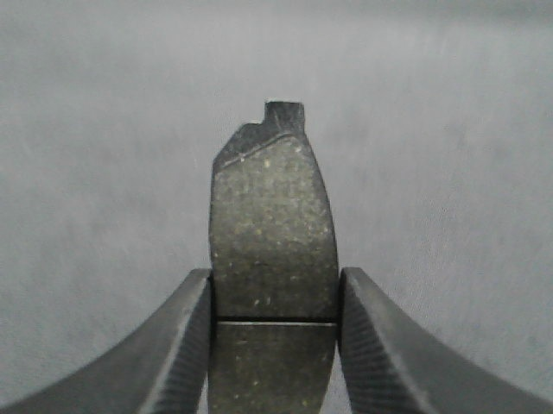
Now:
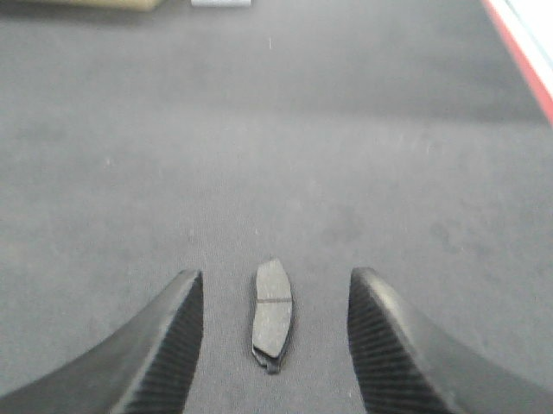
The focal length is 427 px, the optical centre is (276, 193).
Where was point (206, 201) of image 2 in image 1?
[196, 102]
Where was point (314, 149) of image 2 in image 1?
[316, 49]
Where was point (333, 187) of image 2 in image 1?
[336, 89]
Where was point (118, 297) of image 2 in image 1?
[100, 199]
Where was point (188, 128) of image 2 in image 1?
[174, 25]
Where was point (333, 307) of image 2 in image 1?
[334, 210]
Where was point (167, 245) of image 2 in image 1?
[152, 147]
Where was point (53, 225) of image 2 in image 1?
[26, 126]
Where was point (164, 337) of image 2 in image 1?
on the gripper
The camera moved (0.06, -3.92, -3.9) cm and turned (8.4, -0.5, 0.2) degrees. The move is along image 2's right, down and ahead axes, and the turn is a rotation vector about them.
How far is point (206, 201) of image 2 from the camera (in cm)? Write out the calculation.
In image 1: (196, 102)
Lens distortion: small
Without the rotation = (196, 102) rotated by (-8.4, 0.5, -0.2) degrees = (201, 166)
Shift in y = 166 - 201 = -35 px
Pixels from centre = 166 - 193 = -27 px
Depth = (focal length * move down - pixels from centre * move ahead) / shift = (427 * (-3.92) - (-27) * (-3.9)) / (-35) = (-1673.84 - 105.3) / (-35) = -1779.14 / (-35) = 50.8 cm
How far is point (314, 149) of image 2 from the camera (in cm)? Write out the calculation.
In image 1: (316, 49)
Lens distortion: small
Without the rotation = (316, 49) rotated by (-8.4, 0.5, -0.2) degrees = (318, 116)
Shift in y = 116 - 149 = -33 px
Pixels from centre = 116 - 193 = -77 px
Depth = (focal length * move down - pixels from centre * move ahead) / shift = (427 * (-3.92) - (-77) * (-3.9)) / (-33) = (-1673.84 - 300.3) / (-33) = -1974.14 / (-33) = 59.8 cm
